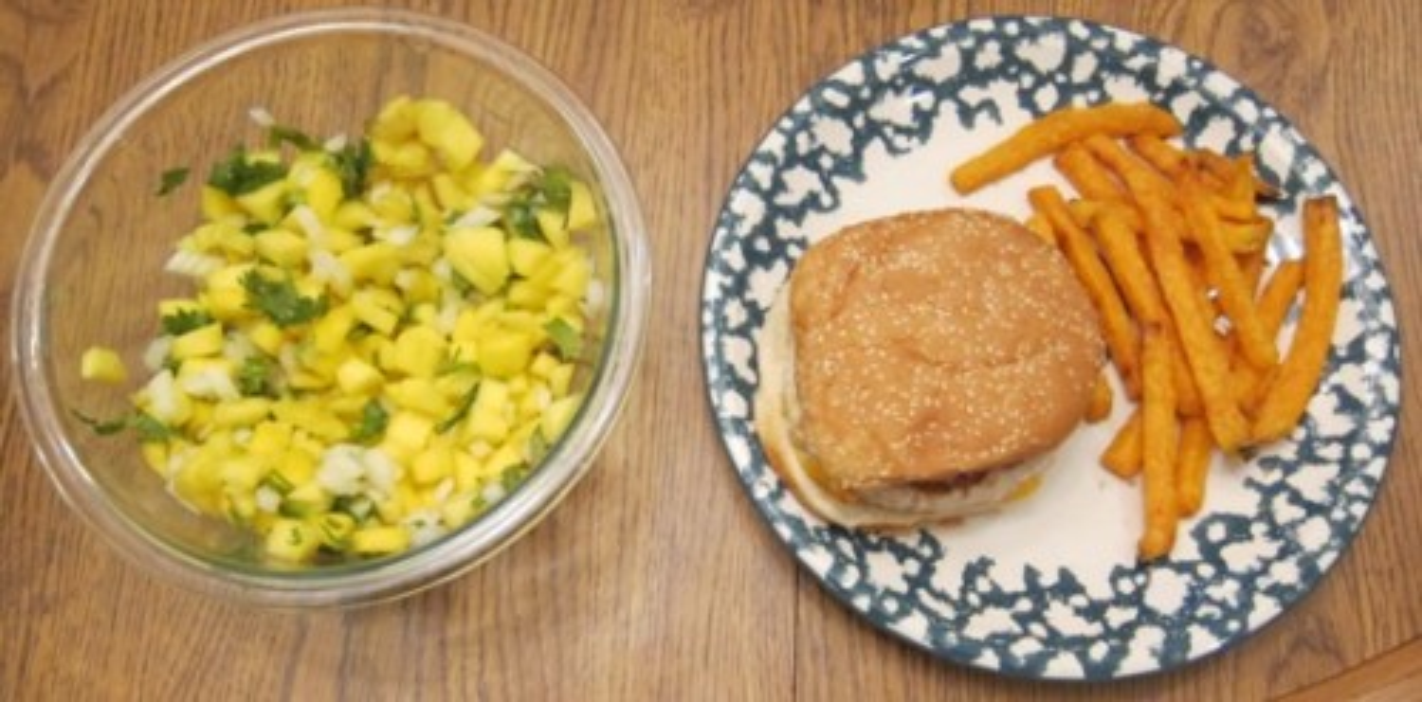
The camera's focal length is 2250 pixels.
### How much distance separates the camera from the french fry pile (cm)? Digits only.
84

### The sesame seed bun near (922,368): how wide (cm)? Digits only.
11

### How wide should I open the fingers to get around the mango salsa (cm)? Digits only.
18

